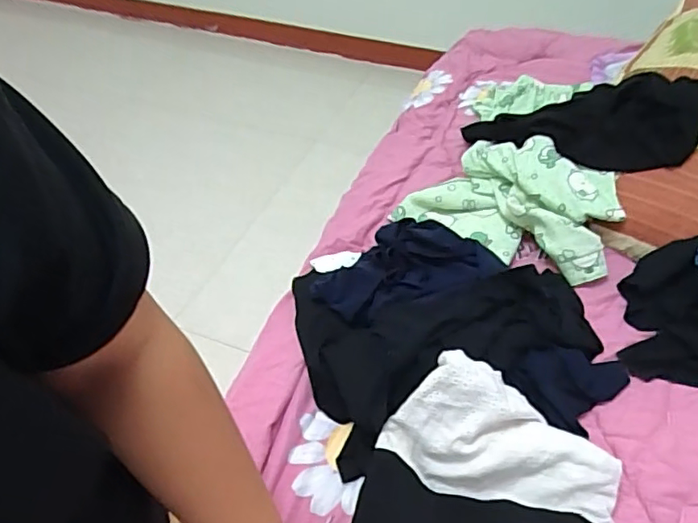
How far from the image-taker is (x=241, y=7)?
2.38 meters

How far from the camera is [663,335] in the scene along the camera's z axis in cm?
75.1

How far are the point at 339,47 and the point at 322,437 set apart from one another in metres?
1.76

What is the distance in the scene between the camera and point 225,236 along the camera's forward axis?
1866 millimetres

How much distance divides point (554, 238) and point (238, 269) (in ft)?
3.58

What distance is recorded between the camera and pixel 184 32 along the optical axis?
2462mm

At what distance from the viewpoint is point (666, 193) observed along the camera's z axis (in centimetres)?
82.0

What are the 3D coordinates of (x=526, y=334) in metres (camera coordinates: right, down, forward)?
(0.226, 0.093, 0.716)

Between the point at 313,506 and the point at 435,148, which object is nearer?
the point at 313,506

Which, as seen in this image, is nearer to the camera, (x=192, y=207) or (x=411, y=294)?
(x=411, y=294)

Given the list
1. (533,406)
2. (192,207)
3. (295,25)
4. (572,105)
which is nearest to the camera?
(533,406)

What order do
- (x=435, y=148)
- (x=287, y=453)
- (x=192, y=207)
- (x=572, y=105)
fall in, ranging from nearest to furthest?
(x=287, y=453)
(x=572, y=105)
(x=435, y=148)
(x=192, y=207)

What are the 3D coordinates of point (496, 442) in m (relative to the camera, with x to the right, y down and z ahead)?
(0.166, 0.203, 0.630)

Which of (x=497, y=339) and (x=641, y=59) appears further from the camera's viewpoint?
(x=641, y=59)

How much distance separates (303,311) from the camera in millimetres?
841

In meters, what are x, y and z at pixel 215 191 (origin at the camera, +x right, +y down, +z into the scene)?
(-0.445, -0.236, 1.987)

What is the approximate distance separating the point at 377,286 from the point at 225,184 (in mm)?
1313

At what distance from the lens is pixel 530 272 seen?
2.443 feet

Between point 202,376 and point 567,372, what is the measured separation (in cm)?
50.3

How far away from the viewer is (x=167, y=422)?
0.38 metres

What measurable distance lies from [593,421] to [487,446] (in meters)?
0.17

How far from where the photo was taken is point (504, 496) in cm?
62.6

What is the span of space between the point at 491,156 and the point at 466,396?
48.9cm
